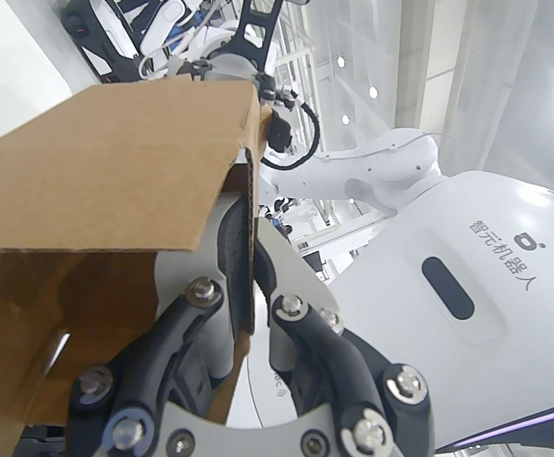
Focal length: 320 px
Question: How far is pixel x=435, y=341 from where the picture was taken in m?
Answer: Roughly 0.318 meters.

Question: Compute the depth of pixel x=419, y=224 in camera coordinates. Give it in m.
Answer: Roughly 0.370 meters.

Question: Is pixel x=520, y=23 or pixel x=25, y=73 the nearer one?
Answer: Pixel x=25, y=73.

